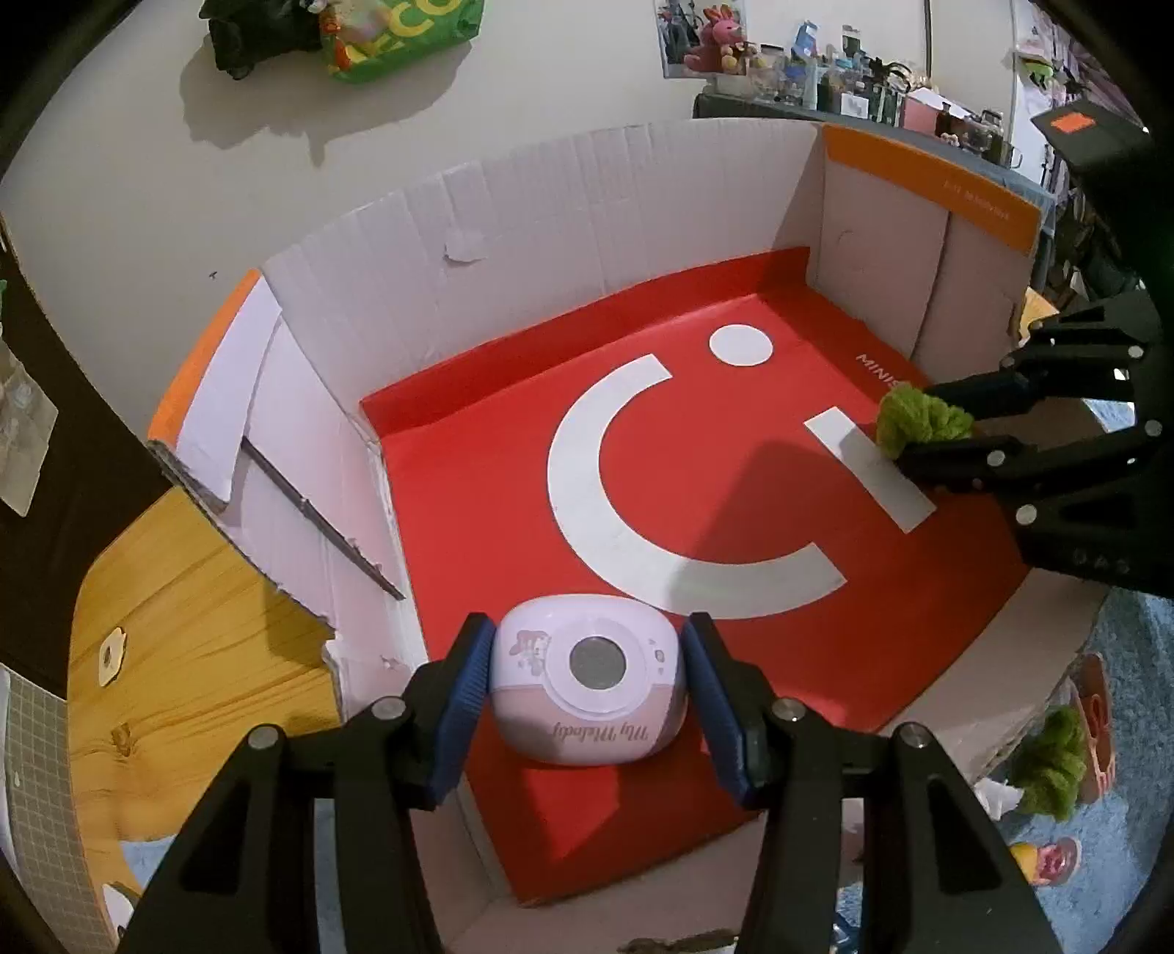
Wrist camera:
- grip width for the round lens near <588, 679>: 0.5 inches.
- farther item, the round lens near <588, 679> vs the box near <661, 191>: The box.
